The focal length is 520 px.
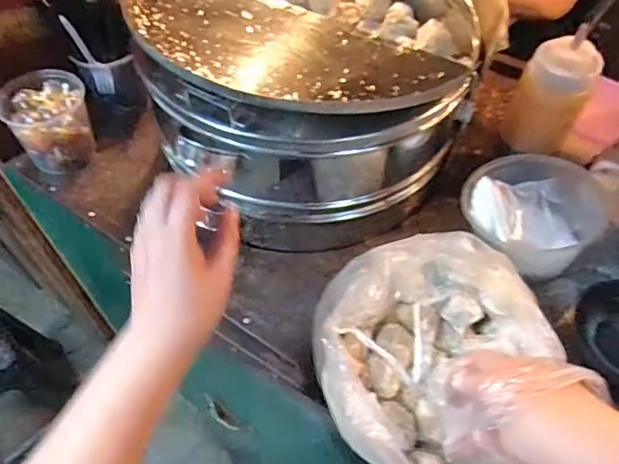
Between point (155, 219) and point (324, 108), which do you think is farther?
point (324, 108)

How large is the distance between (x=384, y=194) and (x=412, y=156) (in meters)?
0.06

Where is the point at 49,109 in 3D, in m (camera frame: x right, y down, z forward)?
(-0.361, -0.170, 0.699)

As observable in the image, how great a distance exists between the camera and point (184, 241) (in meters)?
0.36

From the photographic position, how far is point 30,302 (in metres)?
1.69

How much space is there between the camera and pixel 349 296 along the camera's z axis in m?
0.51

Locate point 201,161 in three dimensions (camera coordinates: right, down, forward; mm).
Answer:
(-113, -73, 534)

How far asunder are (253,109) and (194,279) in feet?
0.70

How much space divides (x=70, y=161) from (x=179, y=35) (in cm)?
29.0

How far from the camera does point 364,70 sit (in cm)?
53.3

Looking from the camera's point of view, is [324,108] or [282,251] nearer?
[324,108]

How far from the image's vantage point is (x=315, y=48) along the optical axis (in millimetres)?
554

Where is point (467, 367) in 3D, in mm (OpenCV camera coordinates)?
(129, 113, 433)

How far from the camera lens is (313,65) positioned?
1.744 ft

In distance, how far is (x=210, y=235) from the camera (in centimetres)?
38.9

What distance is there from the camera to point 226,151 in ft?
1.75

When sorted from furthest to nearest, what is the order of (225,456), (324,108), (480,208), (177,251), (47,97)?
(225,456)
(47,97)
(480,208)
(324,108)
(177,251)

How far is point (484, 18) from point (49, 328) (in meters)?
1.62

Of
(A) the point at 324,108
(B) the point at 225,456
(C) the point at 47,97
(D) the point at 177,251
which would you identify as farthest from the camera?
(B) the point at 225,456

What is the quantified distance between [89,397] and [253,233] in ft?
1.05

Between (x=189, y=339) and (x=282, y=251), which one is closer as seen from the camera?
(x=189, y=339)

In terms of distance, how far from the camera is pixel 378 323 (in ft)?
1.78

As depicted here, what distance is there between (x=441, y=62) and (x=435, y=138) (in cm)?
9.6
